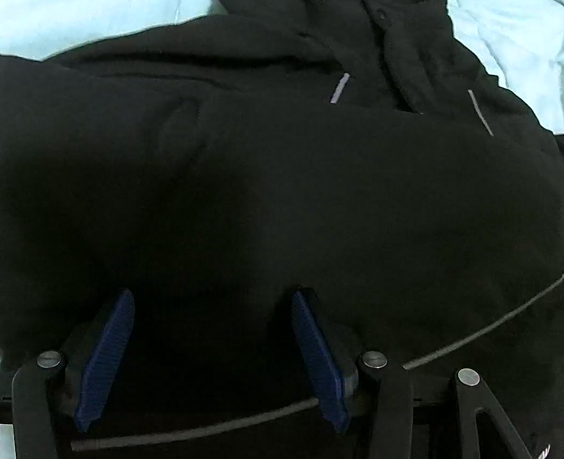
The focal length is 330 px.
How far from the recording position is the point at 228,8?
0.481ft

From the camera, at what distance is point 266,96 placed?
0.416ft

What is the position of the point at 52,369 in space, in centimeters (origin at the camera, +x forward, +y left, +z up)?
(6.0, 5.2, -3.5)

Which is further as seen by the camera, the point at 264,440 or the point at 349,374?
the point at 264,440

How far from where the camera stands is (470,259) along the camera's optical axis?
0.151 metres

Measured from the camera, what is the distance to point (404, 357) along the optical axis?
133 millimetres

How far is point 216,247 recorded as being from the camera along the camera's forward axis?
0.110m

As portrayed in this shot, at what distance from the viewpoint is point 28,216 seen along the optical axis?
8.9cm

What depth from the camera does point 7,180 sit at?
86 millimetres

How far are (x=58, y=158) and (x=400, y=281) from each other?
142 millimetres

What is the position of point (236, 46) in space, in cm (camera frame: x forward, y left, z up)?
(13.3, 1.8, 8.1)

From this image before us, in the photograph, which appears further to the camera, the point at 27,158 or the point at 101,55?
the point at 101,55

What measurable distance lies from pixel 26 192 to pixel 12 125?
0.028 metres

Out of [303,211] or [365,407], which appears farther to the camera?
[303,211]

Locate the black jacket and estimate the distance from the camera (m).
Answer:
[222,160], 0.115 m

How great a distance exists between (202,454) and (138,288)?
6.4cm

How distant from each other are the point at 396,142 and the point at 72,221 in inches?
5.42

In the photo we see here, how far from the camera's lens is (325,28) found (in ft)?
0.528
